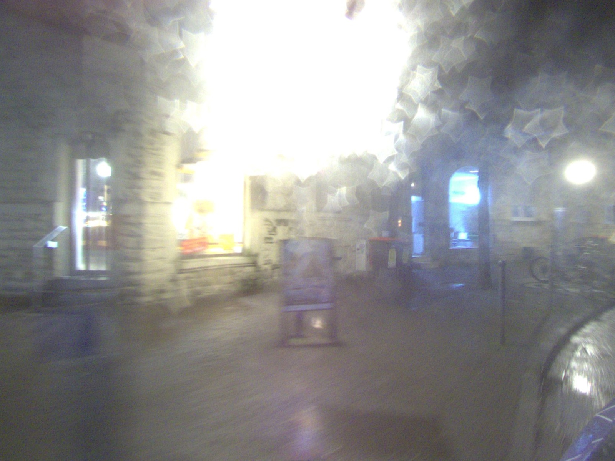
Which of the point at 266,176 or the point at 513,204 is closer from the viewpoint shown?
the point at 266,176

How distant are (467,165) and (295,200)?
910cm

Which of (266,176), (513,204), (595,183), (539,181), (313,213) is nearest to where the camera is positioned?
(266,176)

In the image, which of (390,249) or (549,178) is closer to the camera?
(390,249)

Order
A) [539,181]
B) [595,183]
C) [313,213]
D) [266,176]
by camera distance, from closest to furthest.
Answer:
[266,176] → [313,213] → [539,181] → [595,183]

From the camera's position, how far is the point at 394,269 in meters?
10.1

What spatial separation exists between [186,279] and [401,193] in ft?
26.1

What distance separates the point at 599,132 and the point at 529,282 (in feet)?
45.5

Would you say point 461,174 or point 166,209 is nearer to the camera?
point 166,209

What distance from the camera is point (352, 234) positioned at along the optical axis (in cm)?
1062

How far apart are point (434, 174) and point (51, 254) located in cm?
1153

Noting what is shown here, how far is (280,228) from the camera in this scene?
872cm

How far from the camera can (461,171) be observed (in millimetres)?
16186

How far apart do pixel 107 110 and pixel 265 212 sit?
6.74 meters

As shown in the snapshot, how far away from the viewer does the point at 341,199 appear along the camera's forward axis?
10684 mm

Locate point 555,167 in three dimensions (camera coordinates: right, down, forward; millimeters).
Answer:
(11315, -2783, 17553)

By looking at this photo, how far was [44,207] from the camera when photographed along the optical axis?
646cm

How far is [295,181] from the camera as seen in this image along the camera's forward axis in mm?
9083

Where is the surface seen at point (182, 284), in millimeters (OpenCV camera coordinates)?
(-2199, 918, 6676)

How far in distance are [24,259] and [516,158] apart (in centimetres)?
1727

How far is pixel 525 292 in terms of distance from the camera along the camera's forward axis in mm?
8243

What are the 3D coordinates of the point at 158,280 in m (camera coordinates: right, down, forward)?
(-2.49, 0.81, 6.34)

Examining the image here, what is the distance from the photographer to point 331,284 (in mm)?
8724
